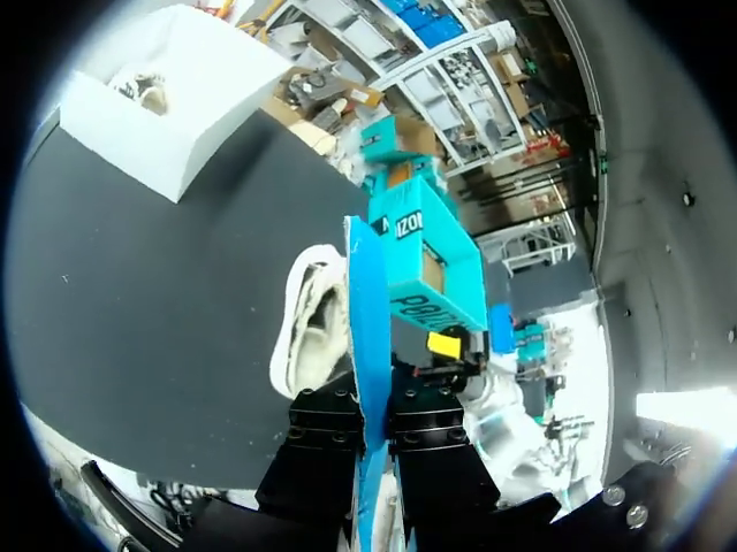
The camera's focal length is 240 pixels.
lens-to-teal shoebox wall at pixel (432, 270) distance (cm) ... 78.4
lens-to-insole at pixel (369, 312) distance (cm) ... 7.8
lens-to-pixel (393, 78) distance (cm) ... 116.4
lens-to-pixel (495, 342) distance (cm) ... 145.0
lens-to-pixel (266, 443) distance (cm) ... 28.8
